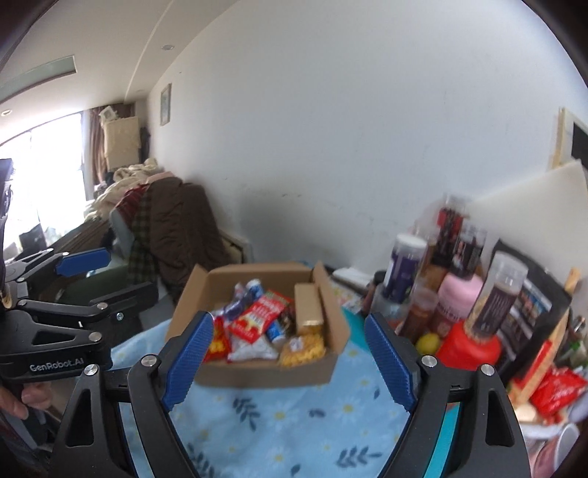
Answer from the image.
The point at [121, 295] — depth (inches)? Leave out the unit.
4.3
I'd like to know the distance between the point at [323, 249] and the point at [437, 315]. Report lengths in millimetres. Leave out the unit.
434
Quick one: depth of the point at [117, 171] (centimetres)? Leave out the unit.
169.4
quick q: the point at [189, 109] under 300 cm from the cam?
yep
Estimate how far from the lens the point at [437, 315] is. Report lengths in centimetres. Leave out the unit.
37.4
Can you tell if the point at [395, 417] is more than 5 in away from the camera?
yep
